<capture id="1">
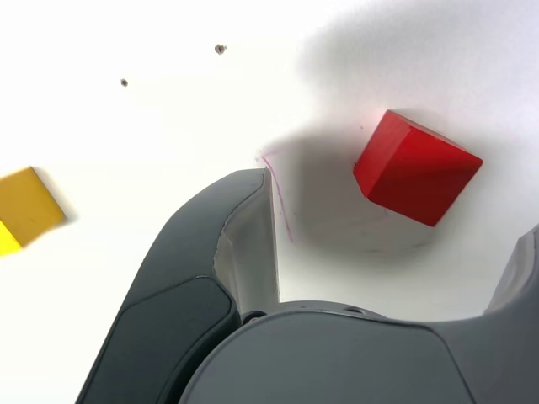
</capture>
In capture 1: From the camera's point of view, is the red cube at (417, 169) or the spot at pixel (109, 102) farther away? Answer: The spot at pixel (109, 102), it's more distant.
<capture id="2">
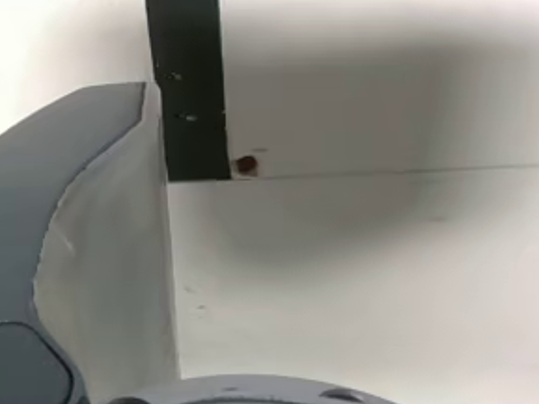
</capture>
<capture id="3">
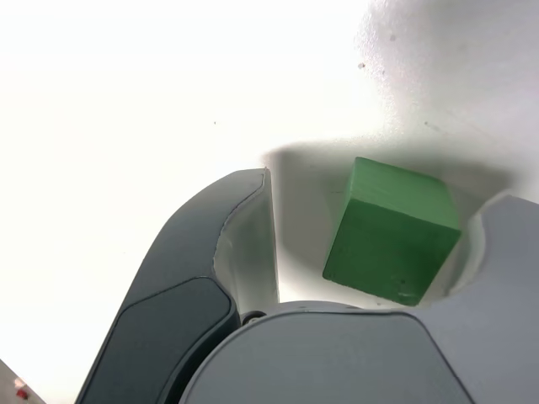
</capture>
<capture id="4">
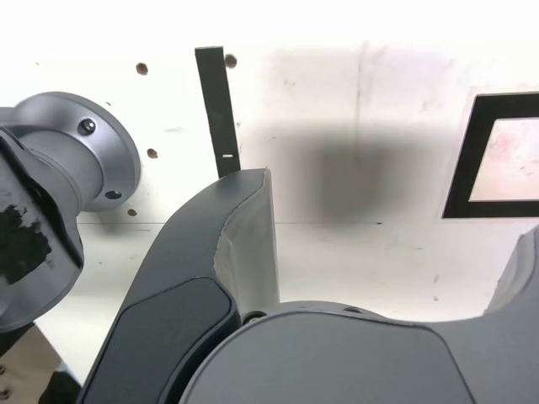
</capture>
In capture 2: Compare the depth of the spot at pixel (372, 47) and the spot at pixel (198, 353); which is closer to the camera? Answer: The spot at pixel (372, 47) is closer to the camera.
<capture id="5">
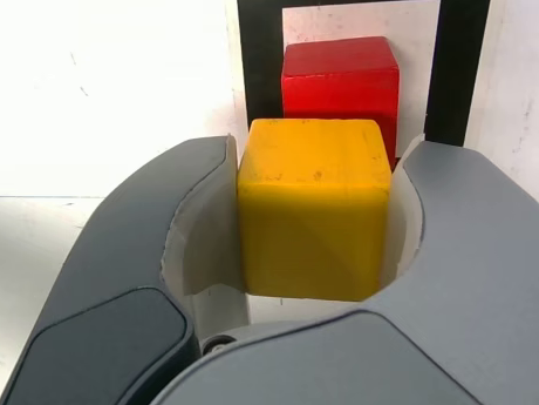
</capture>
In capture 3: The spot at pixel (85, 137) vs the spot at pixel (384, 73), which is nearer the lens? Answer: The spot at pixel (384, 73).
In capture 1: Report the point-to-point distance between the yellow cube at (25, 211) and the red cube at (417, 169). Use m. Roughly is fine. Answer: Around 0.22 m.
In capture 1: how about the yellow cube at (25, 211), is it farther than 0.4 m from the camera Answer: No.
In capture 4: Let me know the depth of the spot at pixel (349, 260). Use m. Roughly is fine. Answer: 0.32 m, roughly.
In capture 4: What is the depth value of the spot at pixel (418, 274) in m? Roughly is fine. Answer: Approximately 0.32 m.
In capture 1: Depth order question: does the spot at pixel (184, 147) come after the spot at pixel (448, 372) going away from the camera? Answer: Yes.
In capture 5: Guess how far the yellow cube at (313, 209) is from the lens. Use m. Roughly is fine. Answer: It's 0.11 m away.
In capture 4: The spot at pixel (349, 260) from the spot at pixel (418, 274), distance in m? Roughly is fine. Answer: Roughly 0.07 m in a straight line.
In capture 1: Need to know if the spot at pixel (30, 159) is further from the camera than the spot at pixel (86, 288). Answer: No.
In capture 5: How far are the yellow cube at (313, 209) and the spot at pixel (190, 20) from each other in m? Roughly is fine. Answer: Roughly 0.12 m in a straight line.
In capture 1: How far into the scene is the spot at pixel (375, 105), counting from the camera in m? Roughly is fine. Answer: I'd say 0.18 m.
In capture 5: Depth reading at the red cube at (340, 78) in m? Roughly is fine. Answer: Looks like 0.15 m.
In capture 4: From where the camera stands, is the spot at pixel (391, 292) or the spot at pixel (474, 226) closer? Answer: I'd say the spot at pixel (474, 226).
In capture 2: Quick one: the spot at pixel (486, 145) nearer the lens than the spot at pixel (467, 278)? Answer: Yes.
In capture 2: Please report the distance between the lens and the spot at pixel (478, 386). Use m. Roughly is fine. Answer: About 0.31 m from the camera.
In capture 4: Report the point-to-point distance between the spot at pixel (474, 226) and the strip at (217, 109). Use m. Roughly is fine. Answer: About 0.24 m apart.
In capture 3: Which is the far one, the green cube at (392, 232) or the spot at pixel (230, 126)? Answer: The spot at pixel (230, 126) is further.
